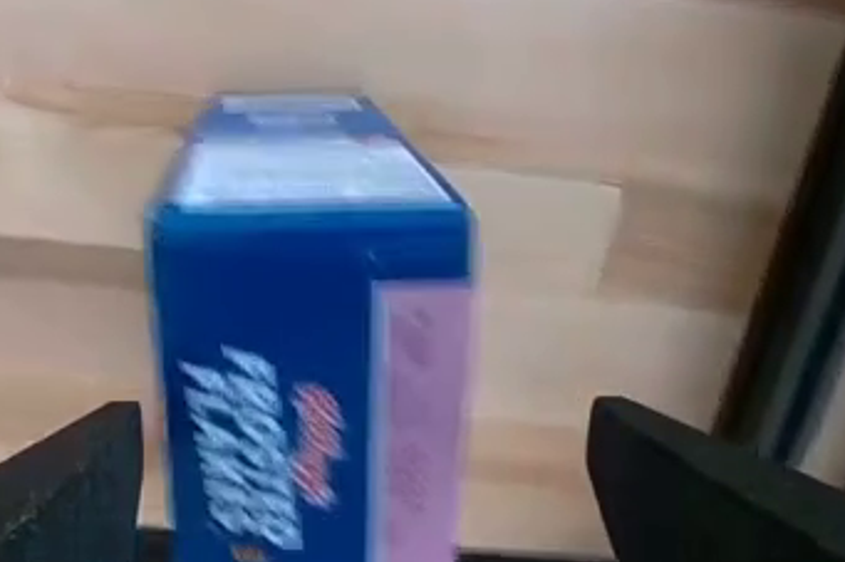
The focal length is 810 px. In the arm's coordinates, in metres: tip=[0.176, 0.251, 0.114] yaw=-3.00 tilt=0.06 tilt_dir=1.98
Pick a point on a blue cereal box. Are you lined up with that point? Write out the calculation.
Blue cereal box: at (308, 352)
Where the gripper would land: (380, 409)
Gap right in the picture ≈ -0.011 m
Gap up in the picture ≈ 0.010 m
Picture right, in the arm's axes = (cos(yaw), sin(yaw)) = (cos(-3.00), sin(-3.00)) = (-0.990, -0.141)
Picture up, in the arm's axes = (-sin(yaw), cos(yaw)) = (0.141, -0.990)
Move = gap right * picture right + gap up * picture up = -0.011 * (-0.990, -0.141) + 0.010 * (0.141, -0.990) = (0.012, -0.008) m
New position = tip + move = (0.176, 0.251) + (0.012, -0.008) = (0.188, 0.243) m
Length of the move = sqrt(0.012^2 + (-0.008)^2) = 0.014 m
Lined up (within 0.02 m)? 0.014 < 0.02, so yes
